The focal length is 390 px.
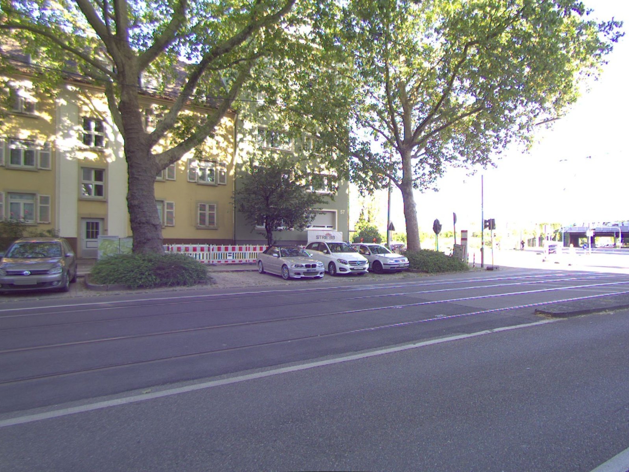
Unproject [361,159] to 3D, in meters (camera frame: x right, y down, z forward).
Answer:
(2.43, -3.80, 19.94)

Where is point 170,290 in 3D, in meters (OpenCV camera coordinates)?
(-4.24, 1.55, 11.56)

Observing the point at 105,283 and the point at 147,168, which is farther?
the point at 147,168

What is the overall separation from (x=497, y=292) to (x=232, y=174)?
2174cm

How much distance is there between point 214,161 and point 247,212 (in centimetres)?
458

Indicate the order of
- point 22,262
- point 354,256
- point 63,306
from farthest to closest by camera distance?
point 354,256 → point 22,262 → point 63,306

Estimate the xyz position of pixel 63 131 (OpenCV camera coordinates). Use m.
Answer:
(-14.48, -5.82, 23.03)

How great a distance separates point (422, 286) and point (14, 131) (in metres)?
23.4

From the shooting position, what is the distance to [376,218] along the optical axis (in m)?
66.7

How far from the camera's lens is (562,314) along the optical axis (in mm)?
7408

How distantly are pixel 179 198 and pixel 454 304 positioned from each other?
22085 mm

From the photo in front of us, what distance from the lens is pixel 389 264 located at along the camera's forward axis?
19.0 meters

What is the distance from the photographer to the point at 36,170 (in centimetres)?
2255

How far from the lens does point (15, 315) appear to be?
7384mm

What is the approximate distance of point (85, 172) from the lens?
29.3 meters

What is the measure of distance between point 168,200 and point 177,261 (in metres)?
13.3

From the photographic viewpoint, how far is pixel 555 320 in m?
6.85

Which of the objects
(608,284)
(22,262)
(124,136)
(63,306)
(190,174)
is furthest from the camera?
(190,174)

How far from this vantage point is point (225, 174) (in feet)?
92.2

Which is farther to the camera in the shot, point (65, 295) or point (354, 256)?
point (354, 256)

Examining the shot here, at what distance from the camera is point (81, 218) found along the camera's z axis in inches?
933

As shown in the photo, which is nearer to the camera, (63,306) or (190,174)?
(63,306)

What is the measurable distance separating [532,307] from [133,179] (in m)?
13.2
